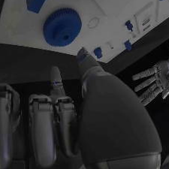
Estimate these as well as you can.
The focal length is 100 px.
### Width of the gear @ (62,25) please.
5.7 cm

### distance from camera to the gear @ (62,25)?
12.7 cm

